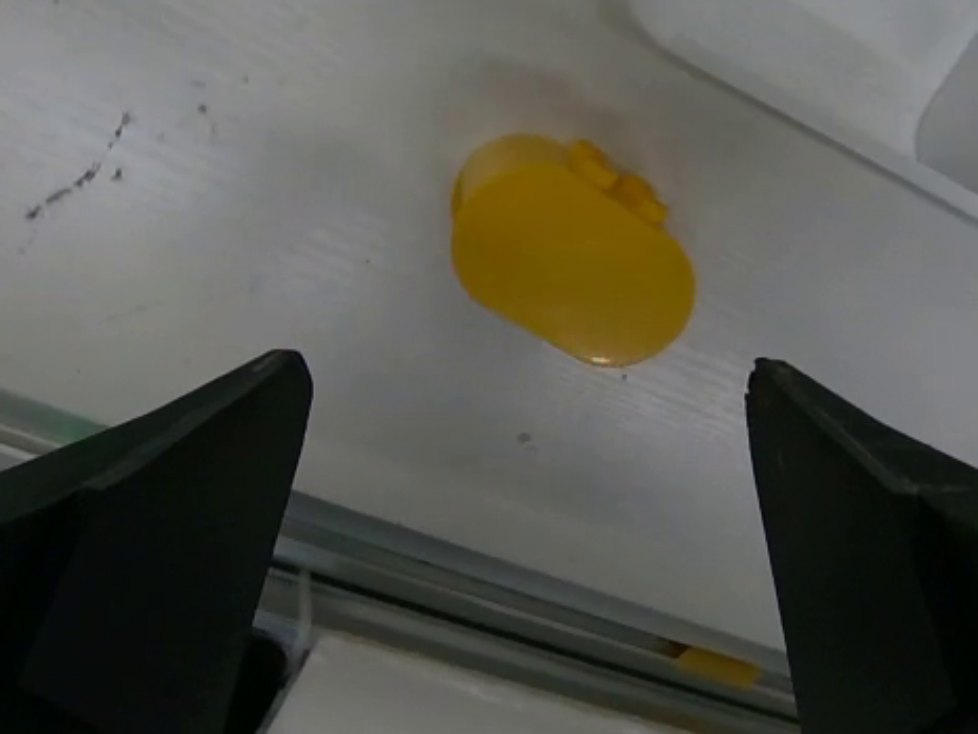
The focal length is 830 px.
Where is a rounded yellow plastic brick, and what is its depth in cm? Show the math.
Location: (562, 247)
Opposite edges: (528, 328), (618, 168)
Size in pixels = sqrt((618 - 528)^2 + (328 - 168)^2) = 184 px
True size: about 4.4 cm
Distance = focal length * true size / size in pixels = 830 * 4.4 / 184 = 19.8 cm
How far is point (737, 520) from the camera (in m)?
0.271
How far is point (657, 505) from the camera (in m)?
0.265
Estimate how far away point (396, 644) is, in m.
0.272
